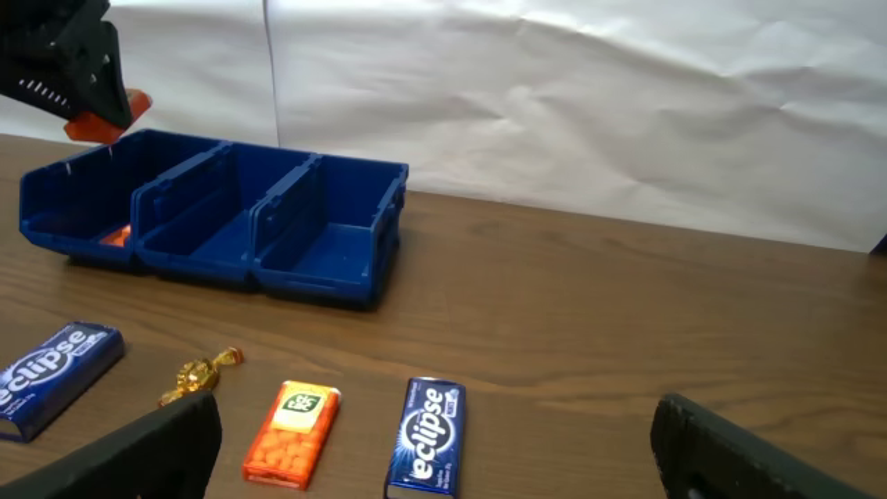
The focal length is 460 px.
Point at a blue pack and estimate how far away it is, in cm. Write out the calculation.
Position in the image: (423, 470)
Edge pixels: (398, 437), (462, 444)
Apparent span = sqrt((462 - 398)**2 + (444 - 437)**2) = 64 px
Physical span ~ 3.6 cm
Distance = focal length * physical span / apparent span = 460 * 3.6 / 64 = 25.9 cm
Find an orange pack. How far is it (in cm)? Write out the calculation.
Position in the image: (284, 451)
Edge pixels: (263, 423), (321, 446)
Apparent span = sqrt((321 - 263)**2 + (446 - 423)**2) = 62 px
Physical span ~ 3.7 cm
Distance = focal length * physical span / apparent span = 460 * 3.7 / 62 = 27.5 cm
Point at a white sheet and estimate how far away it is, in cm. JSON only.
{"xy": [685, 112], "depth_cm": 53.4}
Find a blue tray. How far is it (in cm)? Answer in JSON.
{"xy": [251, 215], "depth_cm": 36.0}
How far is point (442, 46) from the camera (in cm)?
52.5
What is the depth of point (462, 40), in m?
0.520
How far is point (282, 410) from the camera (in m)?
0.276
